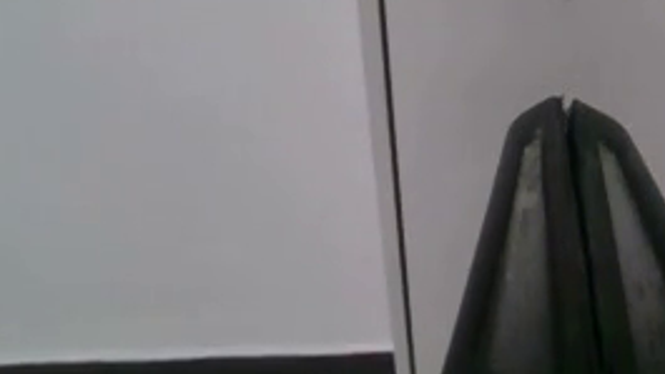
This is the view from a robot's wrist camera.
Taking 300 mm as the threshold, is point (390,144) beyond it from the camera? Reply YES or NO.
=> YES
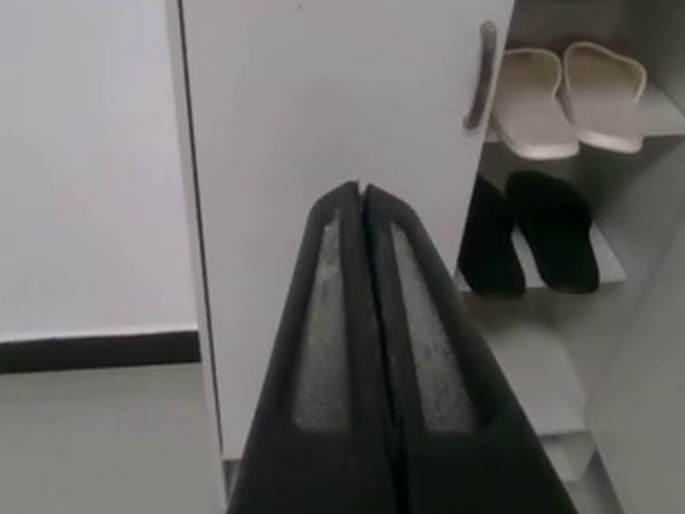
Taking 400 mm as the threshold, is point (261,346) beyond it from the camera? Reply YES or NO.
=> YES
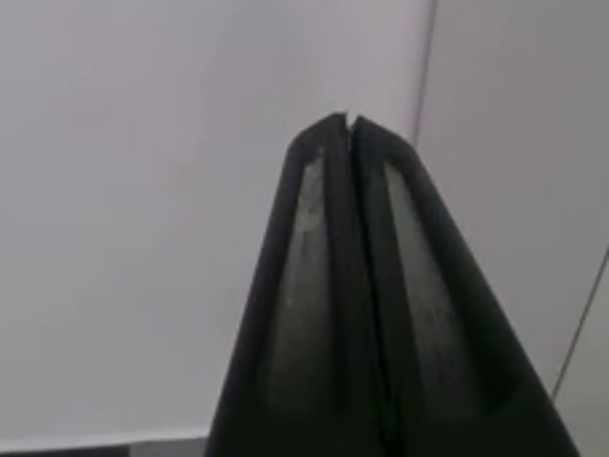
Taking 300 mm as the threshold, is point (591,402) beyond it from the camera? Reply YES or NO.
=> YES
